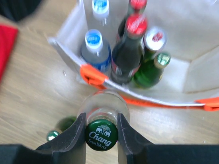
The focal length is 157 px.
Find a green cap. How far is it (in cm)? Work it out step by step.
Pixel: (101, 135)
Edges: (101, 118), (101, 150)
Span in the image = 150 - 118 = 32 px
Real span ≈ 2.6 cm
Depth = focal length * real span / span in the image = 157 * 2.6 / 32 = 12.8 cm
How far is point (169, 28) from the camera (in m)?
0.361
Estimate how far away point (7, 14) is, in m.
0.136
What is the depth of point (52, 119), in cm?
46.1
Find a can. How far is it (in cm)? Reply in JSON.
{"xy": [154, 37], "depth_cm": 34.6}
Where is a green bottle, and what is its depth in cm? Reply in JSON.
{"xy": [152, 69], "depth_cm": 32.9}
